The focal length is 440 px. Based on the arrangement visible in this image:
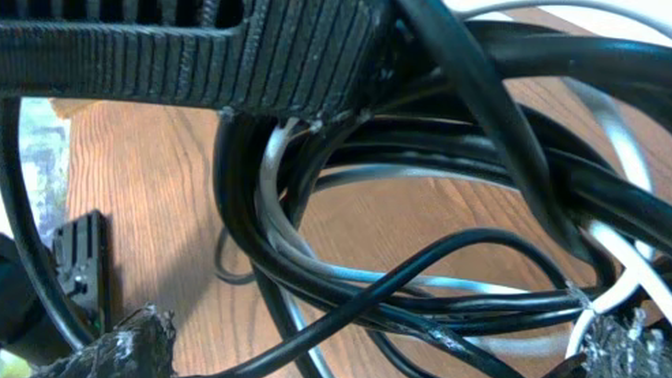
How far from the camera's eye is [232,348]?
1.446 feet

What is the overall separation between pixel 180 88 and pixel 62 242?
25.01 inches

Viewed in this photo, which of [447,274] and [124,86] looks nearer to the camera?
[124,86]

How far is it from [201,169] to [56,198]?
12.32 inches

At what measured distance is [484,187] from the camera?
0.49 meters

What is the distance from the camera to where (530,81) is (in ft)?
1.92

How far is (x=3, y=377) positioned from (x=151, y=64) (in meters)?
0.47

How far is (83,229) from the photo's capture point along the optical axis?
1.975 feet

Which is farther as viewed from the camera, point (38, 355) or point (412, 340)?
point (38, 355)

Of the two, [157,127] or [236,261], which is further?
[157,127]

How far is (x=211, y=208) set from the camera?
0.59 metres

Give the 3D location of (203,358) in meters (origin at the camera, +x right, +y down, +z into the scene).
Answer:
(-0.129, 0.166, 0.442)

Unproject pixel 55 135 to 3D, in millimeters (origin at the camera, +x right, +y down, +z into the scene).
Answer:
(-552, -105, 915)

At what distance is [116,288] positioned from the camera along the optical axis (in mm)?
541

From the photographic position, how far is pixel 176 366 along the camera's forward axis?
445 millimetres

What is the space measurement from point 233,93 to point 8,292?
42.1cm

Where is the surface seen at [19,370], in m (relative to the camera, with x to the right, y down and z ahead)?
(-0.283, 0.163, 0.415)

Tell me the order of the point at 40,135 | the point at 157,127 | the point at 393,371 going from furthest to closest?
the point at 40,135, the point at 157,127, the point at 393,371

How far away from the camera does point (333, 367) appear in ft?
1.30

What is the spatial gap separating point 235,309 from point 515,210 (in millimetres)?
312

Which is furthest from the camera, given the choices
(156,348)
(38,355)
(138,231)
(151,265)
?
(138,231)

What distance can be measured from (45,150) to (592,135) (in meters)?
0.97

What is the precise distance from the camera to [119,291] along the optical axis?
0.54 metres
